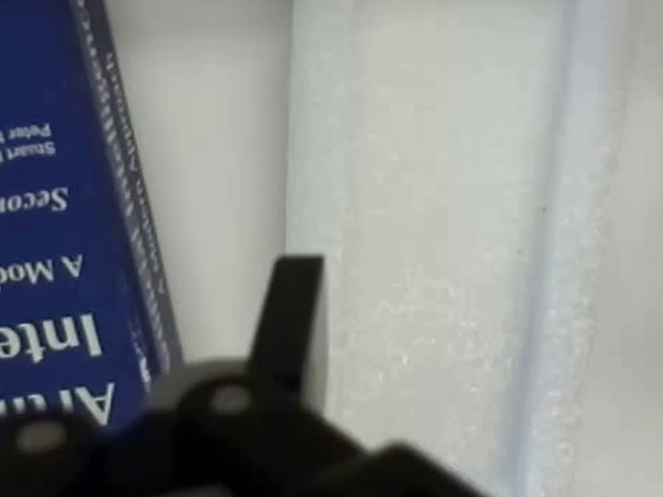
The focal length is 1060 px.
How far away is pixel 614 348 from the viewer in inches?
16.25

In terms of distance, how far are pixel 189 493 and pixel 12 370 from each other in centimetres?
26.1

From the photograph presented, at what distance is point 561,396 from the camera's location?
1.334 feet

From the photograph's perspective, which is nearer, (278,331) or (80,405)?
(278,331)

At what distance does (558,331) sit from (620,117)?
0.085 metres

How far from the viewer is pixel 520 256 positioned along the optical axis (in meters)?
0.390

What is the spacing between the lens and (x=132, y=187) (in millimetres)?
359

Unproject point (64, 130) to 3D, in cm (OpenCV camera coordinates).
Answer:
(-8.2, -3.7, 33.2)

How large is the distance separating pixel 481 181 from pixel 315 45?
7.8 cm

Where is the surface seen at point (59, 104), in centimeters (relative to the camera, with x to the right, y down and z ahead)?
(-8.3, -4.4, 32.9)

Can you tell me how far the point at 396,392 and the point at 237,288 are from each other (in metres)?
0.073

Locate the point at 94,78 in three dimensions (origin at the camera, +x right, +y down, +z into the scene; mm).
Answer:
(-73, -53, 334)

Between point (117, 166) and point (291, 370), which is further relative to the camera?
point (117, 166)

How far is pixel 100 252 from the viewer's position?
0.348 meters

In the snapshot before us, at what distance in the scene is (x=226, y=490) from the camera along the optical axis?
111 millimetres

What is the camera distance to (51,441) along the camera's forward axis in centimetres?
11.0

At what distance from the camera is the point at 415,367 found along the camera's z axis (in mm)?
408

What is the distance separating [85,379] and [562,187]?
17.7 cm

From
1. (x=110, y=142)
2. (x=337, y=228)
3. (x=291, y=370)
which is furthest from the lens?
(x=337, y=228)

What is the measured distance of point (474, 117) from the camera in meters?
0.370

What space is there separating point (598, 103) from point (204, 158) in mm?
141

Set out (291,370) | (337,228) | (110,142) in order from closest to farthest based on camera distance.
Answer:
1. (291,370)
2. (110,142)
3. (337,228)
